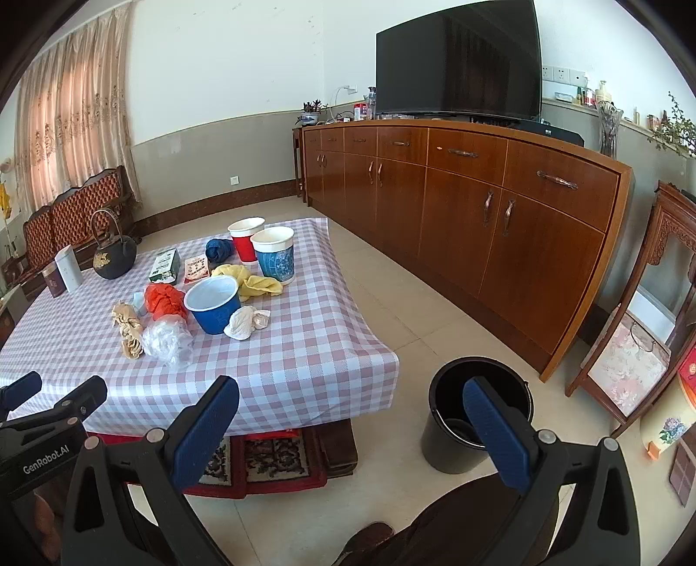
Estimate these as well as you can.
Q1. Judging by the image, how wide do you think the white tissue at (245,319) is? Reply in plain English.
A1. Around 3.4 cm, I'd say.

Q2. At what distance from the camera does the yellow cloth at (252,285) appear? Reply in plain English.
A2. 40.2 cm or so.

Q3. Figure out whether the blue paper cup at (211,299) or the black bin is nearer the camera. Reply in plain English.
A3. Closer: the blue paper cup

